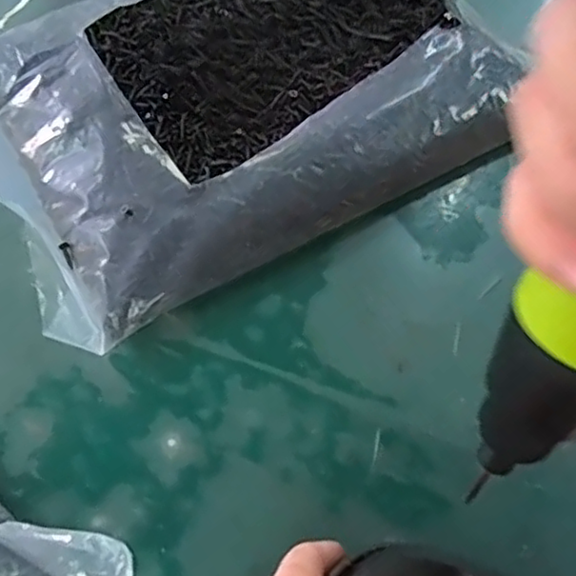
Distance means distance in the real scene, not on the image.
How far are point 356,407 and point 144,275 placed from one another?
0.379ft

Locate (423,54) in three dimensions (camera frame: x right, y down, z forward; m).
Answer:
(0.075, -0.130, 0.368)

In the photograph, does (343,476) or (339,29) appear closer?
(343,476)

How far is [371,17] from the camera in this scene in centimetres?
38.1

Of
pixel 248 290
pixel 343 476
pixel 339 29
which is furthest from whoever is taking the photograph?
pixel 339 29

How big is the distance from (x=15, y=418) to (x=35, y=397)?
12 millimetres

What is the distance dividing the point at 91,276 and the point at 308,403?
11.7 cm

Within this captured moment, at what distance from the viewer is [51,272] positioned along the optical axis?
0.305 meters

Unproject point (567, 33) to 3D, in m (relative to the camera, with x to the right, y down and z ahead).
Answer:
(0.055, -0.050, 0.131)

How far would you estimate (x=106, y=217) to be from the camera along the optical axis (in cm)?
31.9

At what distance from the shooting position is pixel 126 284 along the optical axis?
1.000 feet

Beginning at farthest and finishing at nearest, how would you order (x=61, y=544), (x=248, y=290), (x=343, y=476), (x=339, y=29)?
(x=339, y=29) → (x=248, y=290) → (x=343, y=476) → (x=61, y=544)

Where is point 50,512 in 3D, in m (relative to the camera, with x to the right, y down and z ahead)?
(-0.101, 0.095, 0.283)

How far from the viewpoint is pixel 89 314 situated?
0.993ft

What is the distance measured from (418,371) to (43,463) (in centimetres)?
17.4

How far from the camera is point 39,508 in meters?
0.283

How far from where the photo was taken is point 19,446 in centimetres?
29.2

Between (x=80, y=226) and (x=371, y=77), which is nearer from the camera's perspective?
(x=80, y=226)

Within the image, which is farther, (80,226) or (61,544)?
(80,226)

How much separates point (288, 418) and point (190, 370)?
5.1 centimetres

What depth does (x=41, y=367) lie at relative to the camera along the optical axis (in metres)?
0.310

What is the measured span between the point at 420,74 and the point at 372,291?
0.126m

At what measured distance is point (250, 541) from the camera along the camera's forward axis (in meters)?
0.284
